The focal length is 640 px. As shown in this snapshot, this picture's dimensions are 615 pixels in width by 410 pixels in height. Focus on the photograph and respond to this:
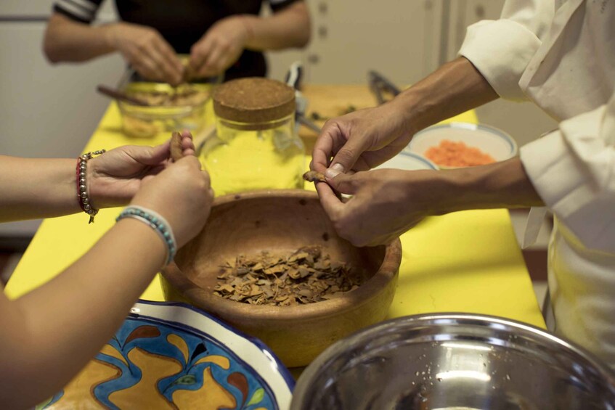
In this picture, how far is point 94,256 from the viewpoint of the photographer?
69 centimetres

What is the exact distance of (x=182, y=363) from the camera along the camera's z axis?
2.63 ft

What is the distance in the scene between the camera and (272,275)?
987 mm

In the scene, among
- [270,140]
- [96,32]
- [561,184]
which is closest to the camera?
[561,184]

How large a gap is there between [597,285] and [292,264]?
44 cm

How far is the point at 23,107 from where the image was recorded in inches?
113

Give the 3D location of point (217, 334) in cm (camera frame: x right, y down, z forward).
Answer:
(-11, 16, 78)

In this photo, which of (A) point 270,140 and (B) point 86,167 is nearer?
(B) point 86,167

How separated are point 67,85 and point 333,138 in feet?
7.06

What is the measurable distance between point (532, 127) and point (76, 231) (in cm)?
234

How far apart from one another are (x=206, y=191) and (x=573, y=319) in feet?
1.84

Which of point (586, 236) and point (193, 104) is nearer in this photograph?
point (586, 236)

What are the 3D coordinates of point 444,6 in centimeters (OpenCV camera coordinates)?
(61, -89, 287)

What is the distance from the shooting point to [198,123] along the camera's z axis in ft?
5.16

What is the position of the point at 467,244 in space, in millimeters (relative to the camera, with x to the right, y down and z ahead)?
(291, 73, 1173)

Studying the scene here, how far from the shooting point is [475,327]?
805mm

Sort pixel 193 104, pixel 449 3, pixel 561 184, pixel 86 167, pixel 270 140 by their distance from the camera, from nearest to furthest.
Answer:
pixel 561 184, pixel 86 167, pixel 270 140, pixel 193 104, pixel 449 3

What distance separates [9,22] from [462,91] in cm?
235

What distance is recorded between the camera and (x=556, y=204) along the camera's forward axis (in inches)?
30.4

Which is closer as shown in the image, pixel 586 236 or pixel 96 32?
pixel 586 236

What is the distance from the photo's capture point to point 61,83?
285cm

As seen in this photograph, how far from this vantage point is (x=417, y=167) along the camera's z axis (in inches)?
51.0

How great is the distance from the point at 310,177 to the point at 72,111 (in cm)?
224
